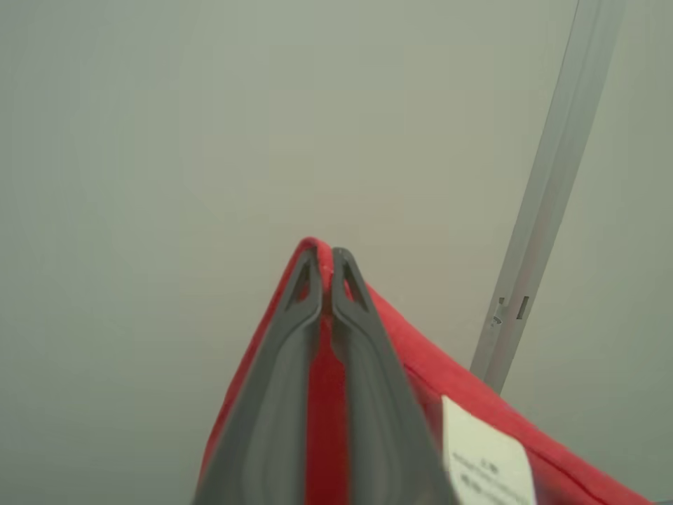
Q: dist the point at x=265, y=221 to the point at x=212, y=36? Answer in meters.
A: 0.172 m.
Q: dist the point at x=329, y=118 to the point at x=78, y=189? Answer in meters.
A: 0.242 m.
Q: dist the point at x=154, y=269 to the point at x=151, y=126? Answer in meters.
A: 0.138 m.
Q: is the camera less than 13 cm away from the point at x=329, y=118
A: No.
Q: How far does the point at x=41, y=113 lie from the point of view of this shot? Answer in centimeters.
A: 26.8 cm.
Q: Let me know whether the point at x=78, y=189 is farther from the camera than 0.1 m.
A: Yes.
